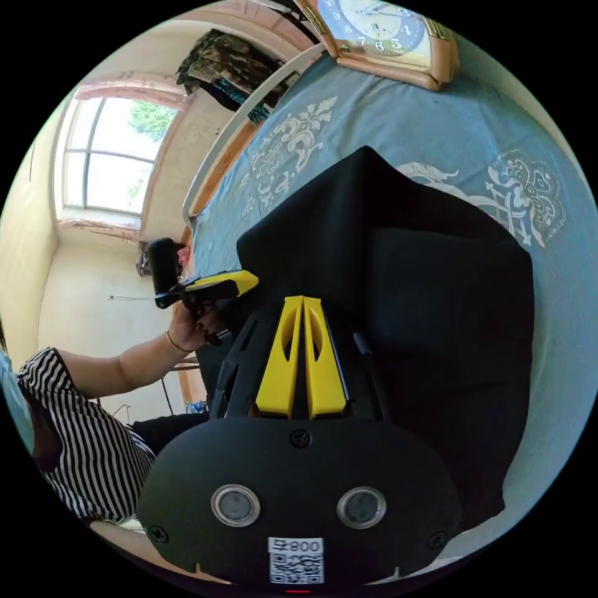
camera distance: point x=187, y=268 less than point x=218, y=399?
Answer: no
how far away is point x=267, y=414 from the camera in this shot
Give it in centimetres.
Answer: 5.8 centimeters
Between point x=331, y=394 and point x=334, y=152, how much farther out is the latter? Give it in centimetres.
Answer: 13.6 centimeters
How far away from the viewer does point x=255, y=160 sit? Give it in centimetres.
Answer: 34.6 centimeters
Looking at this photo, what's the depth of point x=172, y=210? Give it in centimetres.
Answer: 223.1 centimeters
